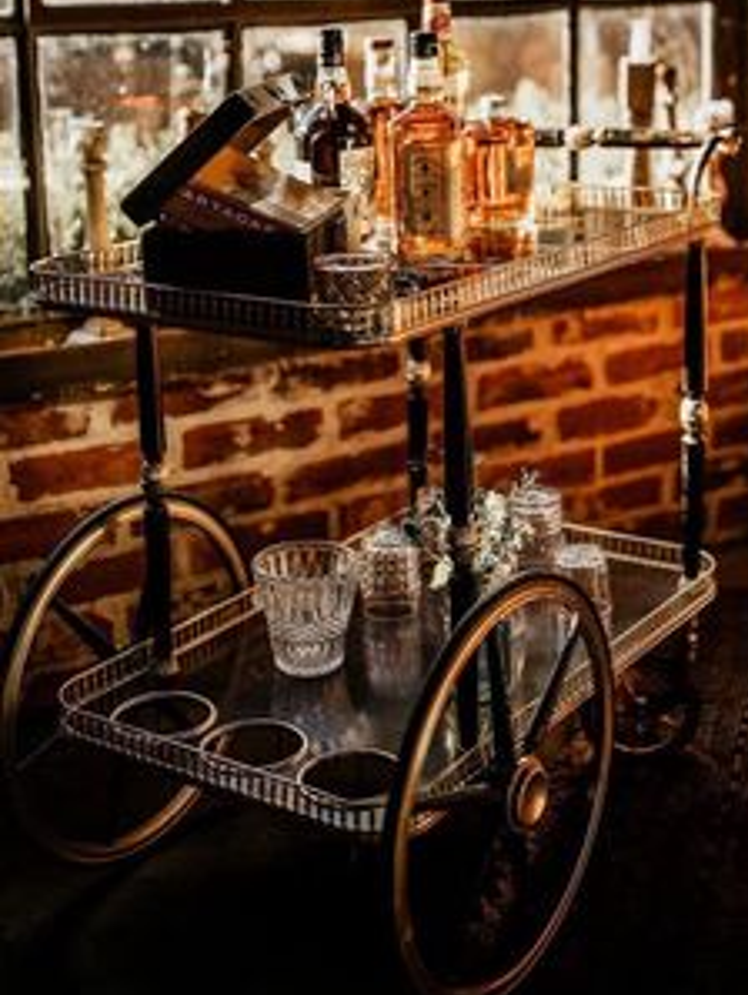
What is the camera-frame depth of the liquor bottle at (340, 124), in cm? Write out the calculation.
Edges: (324, 28), (358, 246)
Real span across the view ≈ 27.6 cm
Span in pixels = √((358 − 324)² + (246 − 28)²) = 221 px
Focal length ≈ 1650 px
Depth = focal length × real span ÷ span in pixels = 1650 × 27.6 ÷ 221 = 206.1 cm
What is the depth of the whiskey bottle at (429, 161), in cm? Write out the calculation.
Edges: (421, 31), (432, 266)
Real span across the view ≈ 28.1 cm
Span in pixels = √((432 − 421)² + (266 − 31)²) = 235 px
Depth = focal length × real span ÷ span in pixels = 1650 × 28.1 ÷ 235 = 197.3 cm
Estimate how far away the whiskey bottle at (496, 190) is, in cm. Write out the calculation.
Edges: (495, 102), (495, 259)
Real span across the view ≈ 20.8 cm
Span in pixels = 259 − 102 = 157 px
Depth = focal length × real span ÷ span in pixels = 1650 × 20.8 ÷ 157 = 218.6 cm
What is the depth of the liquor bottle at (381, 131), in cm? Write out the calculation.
Edges: (383, 37), (383, 242)
Real span across the view ≈ 27.0 cm
Span in pixels = 242 − 37 = 205 px
Depth = focal length × real span ÷ span in pixels = 1650 × 27.0 ÷ 205 = 217.3 cm
